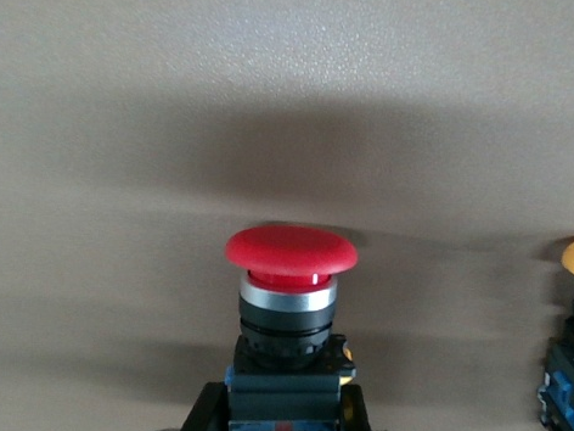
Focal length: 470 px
The spot at 209,147 nearer to the lens than the red-capped button near 288,252?
no
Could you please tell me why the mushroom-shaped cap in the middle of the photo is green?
The mushroom-shaped cap is actually red, not green.
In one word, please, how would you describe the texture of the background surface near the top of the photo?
Grainy
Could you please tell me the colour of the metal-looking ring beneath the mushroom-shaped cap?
Shiny silver
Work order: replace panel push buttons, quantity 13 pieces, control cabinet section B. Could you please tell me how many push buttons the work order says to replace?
13 pieces
